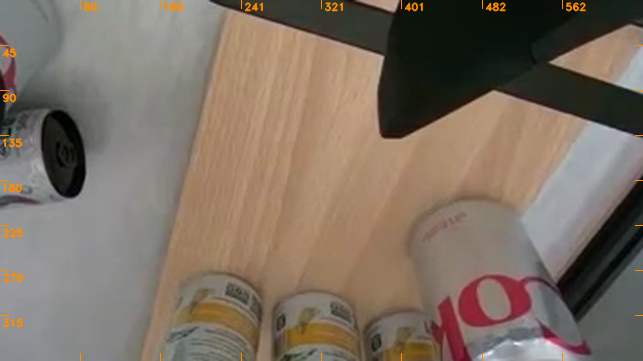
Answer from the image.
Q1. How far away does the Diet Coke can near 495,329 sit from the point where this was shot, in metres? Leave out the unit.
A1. 0.264

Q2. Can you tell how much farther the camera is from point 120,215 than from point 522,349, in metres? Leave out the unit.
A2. 0.143

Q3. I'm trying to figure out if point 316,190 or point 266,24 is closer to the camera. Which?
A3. point 266,24

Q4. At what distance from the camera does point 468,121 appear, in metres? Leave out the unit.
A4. 0.318

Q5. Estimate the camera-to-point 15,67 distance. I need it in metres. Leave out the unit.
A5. 0.267

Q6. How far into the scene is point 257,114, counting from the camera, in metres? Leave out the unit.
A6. 0.305

